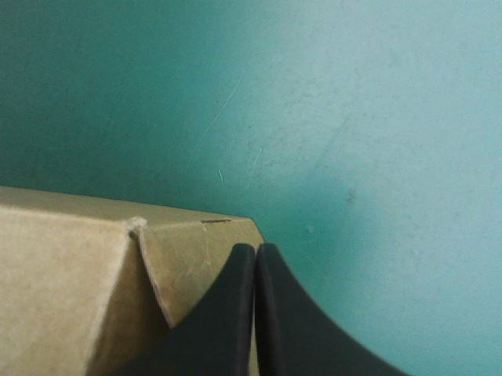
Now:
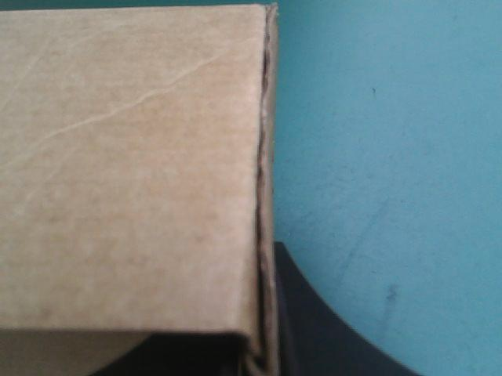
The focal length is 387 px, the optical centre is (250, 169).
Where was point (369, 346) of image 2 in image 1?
on the gripper
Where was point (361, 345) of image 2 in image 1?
on the gripper
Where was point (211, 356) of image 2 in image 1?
on the gripper
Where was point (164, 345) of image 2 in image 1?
on the gripper
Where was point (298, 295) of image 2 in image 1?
on the gripper
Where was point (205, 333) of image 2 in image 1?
on the gripper
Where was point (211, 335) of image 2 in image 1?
on the gripper
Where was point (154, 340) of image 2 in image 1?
on the gripper
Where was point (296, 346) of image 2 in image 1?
on the gripper
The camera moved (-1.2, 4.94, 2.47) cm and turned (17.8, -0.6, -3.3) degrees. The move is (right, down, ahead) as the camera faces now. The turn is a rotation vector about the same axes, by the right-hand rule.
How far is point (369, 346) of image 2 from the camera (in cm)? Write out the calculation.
Same point in image 1: it moves with the camera, so can't triangulate
Depth by eye ≈ 7.0 cm
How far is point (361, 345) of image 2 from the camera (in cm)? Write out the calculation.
Same point in image 1: it moves with the camera, so can't triangulate
Depth by eye ≈ 7.0 cm
